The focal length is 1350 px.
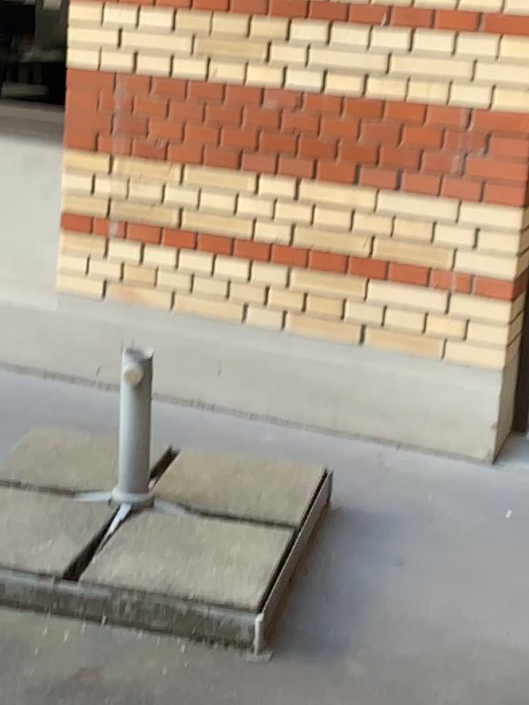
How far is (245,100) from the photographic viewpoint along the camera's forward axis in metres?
4.20

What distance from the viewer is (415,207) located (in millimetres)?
4063

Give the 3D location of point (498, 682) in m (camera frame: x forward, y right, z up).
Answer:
(2.86, 0.48, -0.68)

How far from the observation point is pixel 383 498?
379cm

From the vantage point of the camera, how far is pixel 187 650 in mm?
2898

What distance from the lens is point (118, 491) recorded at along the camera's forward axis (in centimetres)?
341

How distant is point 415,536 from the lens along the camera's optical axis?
3.56 meters

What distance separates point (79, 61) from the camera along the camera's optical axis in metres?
4.38

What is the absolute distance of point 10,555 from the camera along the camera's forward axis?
3081 mm

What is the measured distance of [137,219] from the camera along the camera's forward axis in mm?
4447

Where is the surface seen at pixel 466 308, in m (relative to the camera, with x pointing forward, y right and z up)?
(4.10, 0.61, 0.13)

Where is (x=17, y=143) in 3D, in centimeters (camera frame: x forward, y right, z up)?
(476, -88, 74)
